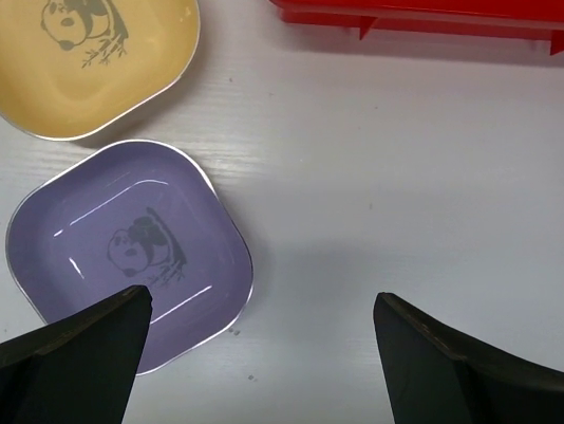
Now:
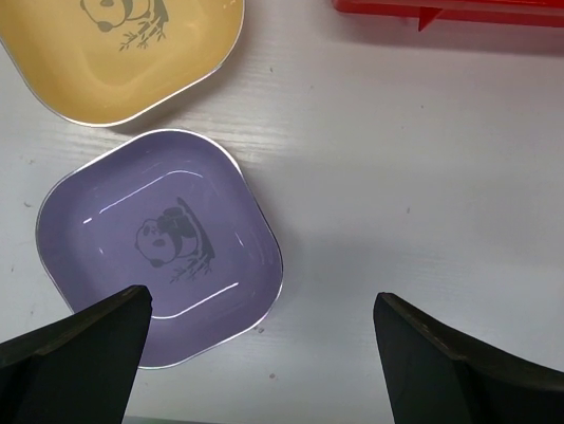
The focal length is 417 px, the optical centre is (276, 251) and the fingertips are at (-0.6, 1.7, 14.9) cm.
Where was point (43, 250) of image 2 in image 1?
[14, 265]
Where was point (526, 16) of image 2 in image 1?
[457, 25]
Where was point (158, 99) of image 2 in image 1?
[123, 111]
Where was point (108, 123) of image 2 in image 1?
[74, 136]
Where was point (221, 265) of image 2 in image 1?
[193, 270]
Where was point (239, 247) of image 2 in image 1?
[209, 252]
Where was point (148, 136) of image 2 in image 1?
[114, 147]
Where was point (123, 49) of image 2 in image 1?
[85, 66]
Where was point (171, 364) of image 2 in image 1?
[149, 370]
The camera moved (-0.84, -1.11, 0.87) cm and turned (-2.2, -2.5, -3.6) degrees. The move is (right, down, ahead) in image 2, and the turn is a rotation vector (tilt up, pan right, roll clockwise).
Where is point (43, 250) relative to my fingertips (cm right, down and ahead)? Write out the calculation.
Same point in image 1: (14, 265)
Lens distortion: small
Corrected for the turn = (14, 265) rotated by (2.2, 2.5, 3.6) degrees = (39, 233)
Shift in y = 233 - 250 = -17 px
Pixels from centre = 233 - 251 = -18 px
Depth = (focal length · move down - pixels from centre · move ahead) / shift = (417 · (-1.11) - (-18) · 0.87) / (-17) = (-462.87 - (-15.66)) / (-17) = -447.21 / (-17) = 26.3 cm
Right of the camera ≈ -14.9 cm
Down from the camera ≈ -0.1 cm
Offset = (right, down, depth) - fingertips = (-14.9, -0.1, 26.3) - (-0.6, 1.7, 14.9) = (-14.3, -1.8, 11.4) cm
Between the fingers? no
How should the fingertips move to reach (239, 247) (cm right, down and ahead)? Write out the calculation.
Same point in image 1: (209, 252)
Lens distortion: small
Corrected for the turn = (209, 252) rotated by (2.2, 2.5, 3.6) degrees = (228, 232)
Shift in y = 232 - 247 = -15 px
Pixels from centre = 232 - 251 = -19 px
Depth = (focal length · move down - pixels from centre · move ahead) / shift = (417 · (-1.11) - (-19) · 0.87) / (-15) = (-462.87 - (-16.53)) / (-15) = -446.34 / (-15) = 29.8 cm
Right of the camera = (x - centre x) · depth / focal length = (239 - 276) · 29.8 / 417 = -2.6 cm
Down from the camera = (y - centre y) · depth / focal length = (247 - 251) · 29.8 / 417 = -0.3 cm
Offset = (right, down, depth) - fingertips = (-2.6, -0.3, 29.8) - (-0.6, 1.7, 14.9) = (-2.0, -2.0, 14.9) cm
Between the fingers? no
